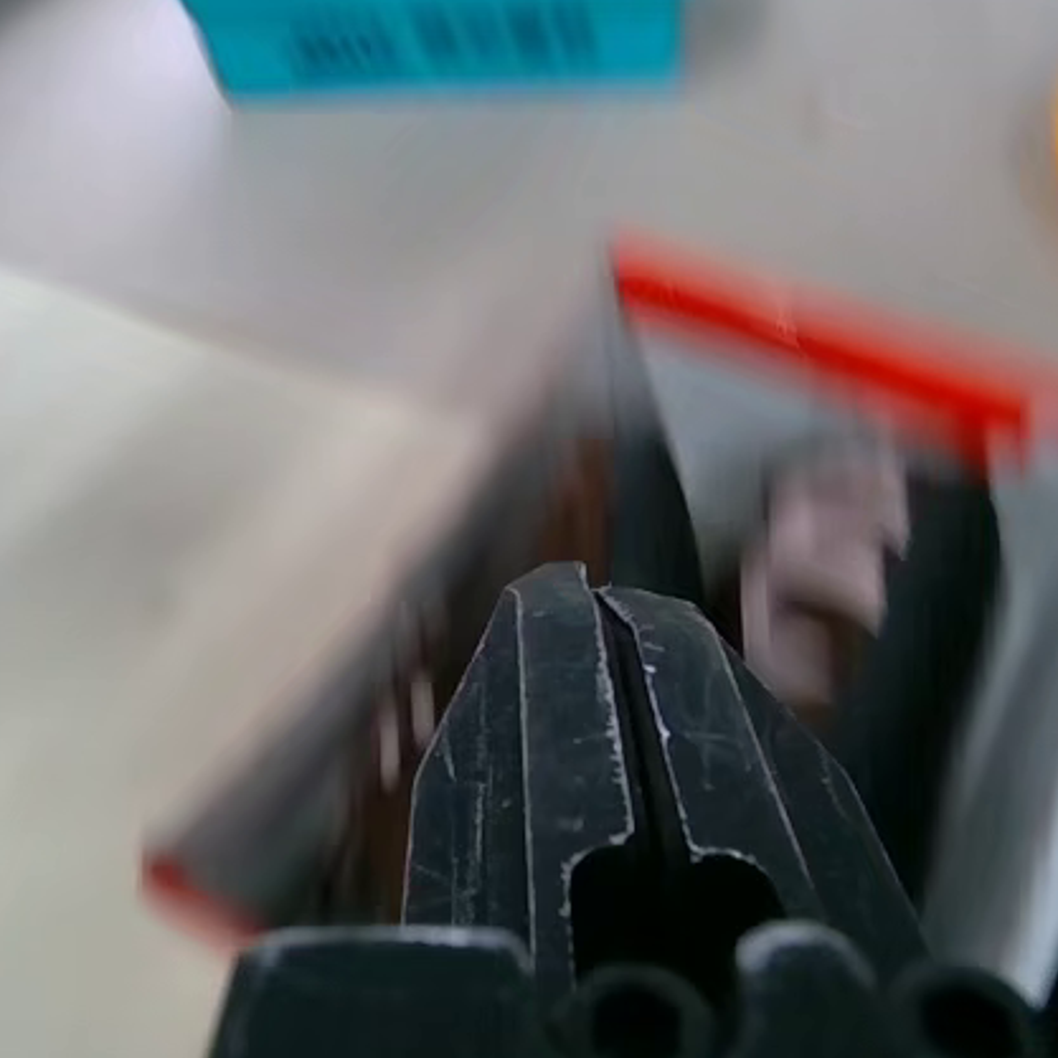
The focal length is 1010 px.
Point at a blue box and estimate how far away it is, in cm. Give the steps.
Position in the image: (293, 21)
Endpoints: (196, 24), (681, 24)
Span in pixels = 681 - 196 = 485 px
Real span: about 21.6 cm
Distance from the camera = focal length * real span / span in pixels = 1010 * 21.6 / 485 = 45.0 cm
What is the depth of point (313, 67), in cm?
46.7
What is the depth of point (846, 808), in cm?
6.6
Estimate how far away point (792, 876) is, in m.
0.061
